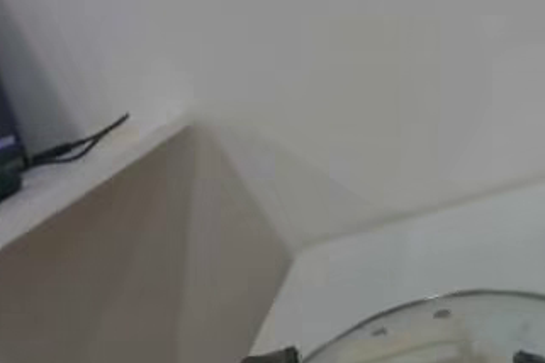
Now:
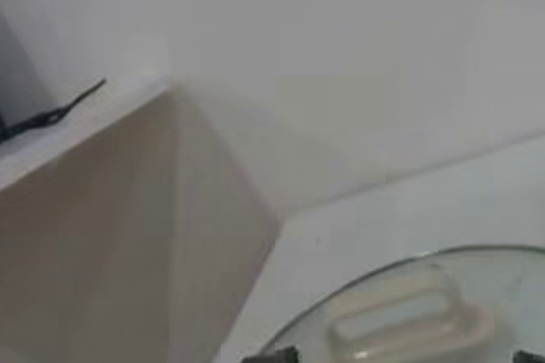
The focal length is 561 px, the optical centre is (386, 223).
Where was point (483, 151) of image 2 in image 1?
[491, 192]
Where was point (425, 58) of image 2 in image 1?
[437, 101]
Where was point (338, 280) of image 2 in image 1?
[349, 319]
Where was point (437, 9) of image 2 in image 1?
[449, 55]
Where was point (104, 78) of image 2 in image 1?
[127, 113]
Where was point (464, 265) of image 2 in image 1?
[472, 310]
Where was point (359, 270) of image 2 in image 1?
[369, 309]
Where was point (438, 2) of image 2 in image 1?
[451, 49]
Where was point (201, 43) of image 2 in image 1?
[220, 81]
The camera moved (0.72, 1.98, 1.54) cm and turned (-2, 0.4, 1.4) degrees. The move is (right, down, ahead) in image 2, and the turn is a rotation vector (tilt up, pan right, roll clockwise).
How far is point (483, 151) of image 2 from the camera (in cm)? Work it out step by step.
Match in image 1: (491, 192)
Lens distortion: small
With the camera's turn undone = (491, 192) rotated by (2, -0.4, -1.4) degrees = (486, 170)
Disparity in y = 170 - 151 = 19 px
Pixels from centre = 170 - 223 = -53 px
Depth = (focal length · move down - pixels from centre · move ahead) / disparity = (561 · 1.98 - (-53) · 1.54) / 19 = (1110.78 - (-81.62)) / 19 = 1192.4 / 19 = 62.8 cm
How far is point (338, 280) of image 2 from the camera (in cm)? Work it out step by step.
Match in image 1: (349, 319)
Lens distortion: small
With the camera's turn undone = (349, 319) rotated by (2, -0.4, -1.4) degrees = (347, 300)
Disparity in y = 300 - 280 = 20 px
Pixels from centre = 300 - 223 = 77 px
Depth = (focal length · move down - pixels from centre · move ahead) / disparity = (561 · 1.98 - 77 · 1.54) / 20 = (1110.78 - 118.58) / 20 = 992.2 / 20 = 49.6 cm
